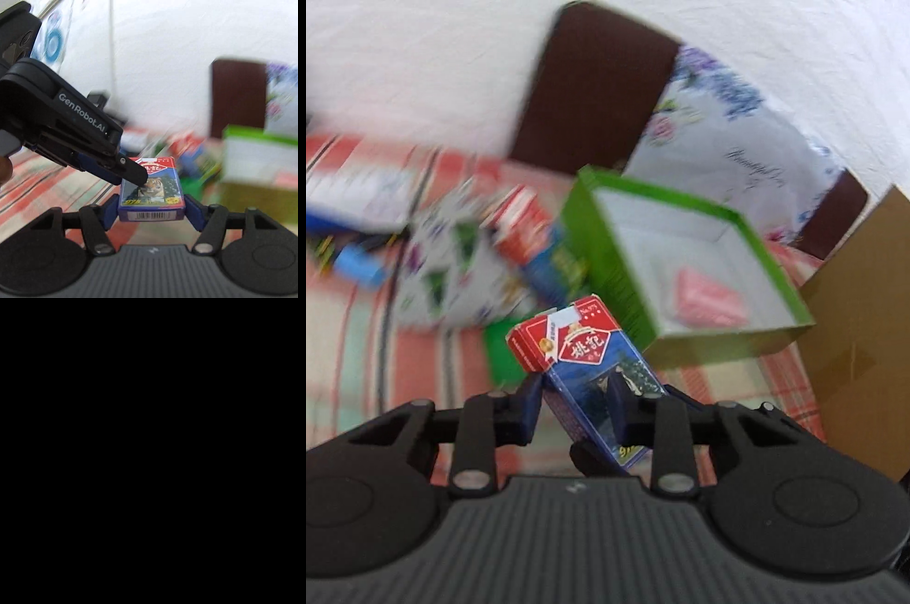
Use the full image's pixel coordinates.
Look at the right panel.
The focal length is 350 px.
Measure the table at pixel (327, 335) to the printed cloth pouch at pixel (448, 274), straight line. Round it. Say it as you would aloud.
ten centimetres
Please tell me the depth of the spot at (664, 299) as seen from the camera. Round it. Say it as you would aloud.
thirty-eight centimetres
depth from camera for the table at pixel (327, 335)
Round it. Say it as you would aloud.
eighteen centimetres
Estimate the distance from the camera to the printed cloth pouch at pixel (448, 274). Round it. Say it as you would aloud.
twenty-three centimetres
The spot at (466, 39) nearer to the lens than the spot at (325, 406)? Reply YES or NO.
NO
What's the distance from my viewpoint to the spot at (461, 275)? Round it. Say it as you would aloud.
twenty-three centimetres
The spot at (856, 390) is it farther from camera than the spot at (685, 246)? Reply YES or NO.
NO
